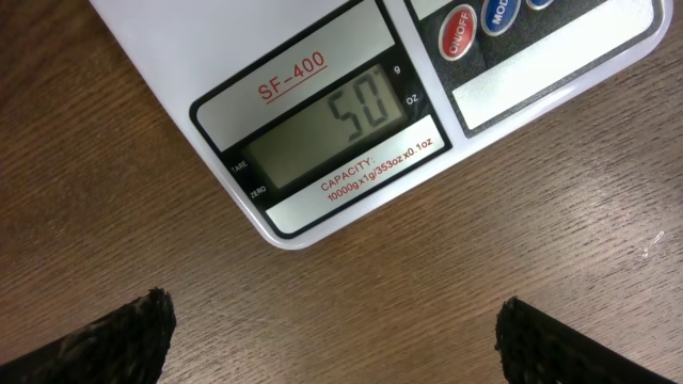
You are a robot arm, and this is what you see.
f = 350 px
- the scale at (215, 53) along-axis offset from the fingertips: 4 centimeters
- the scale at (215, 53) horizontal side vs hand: Left
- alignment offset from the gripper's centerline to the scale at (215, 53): 4 centimeters to the left; 6 centimeters up
